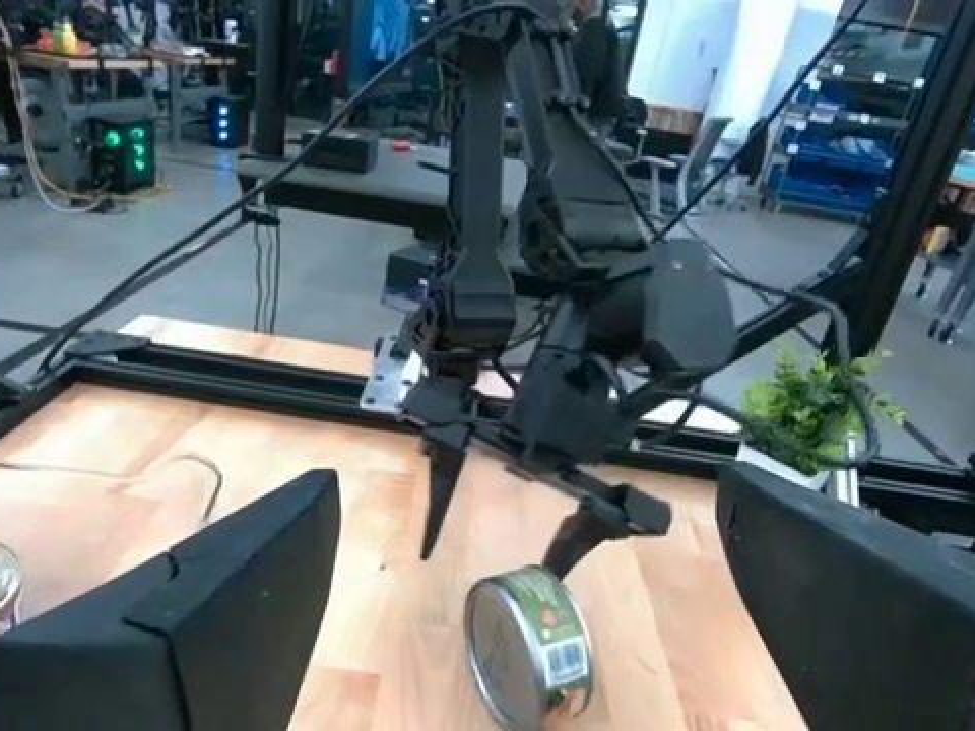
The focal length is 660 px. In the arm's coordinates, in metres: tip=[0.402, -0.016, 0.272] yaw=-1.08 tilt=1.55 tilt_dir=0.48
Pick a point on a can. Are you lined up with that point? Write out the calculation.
Can: at (525, 622)
Where the gripper would land if lowered vertically: below the image
Offset right in the image ≈ 0.051 m
Offset up in the image ≈ 0.179 m
Image right, in the arm's axes = (cos(yaw), sin(yaw)) = (cos(-1.08), sin(-1.08)) = (0.471, -0.882)
Image up, in the arm's axes = (-sin(yaw), cos(yaw)) = (0.882, 0.471)
Move = offset right × image right + offset up × image up = 0.051 × (0.471, -0.882) + 0.179 × (0.882, 0.471) = (0.182, 0.039) m
Target = tip + move = (0.402, -0.016) + (0.182, 0.039) = (0.584, 0.023) m
Length of the move = √(0.182² + 0.039²) = 0.186 m
Lined up (within 0.02 m)? 0.186 ≥ 0.02, so no
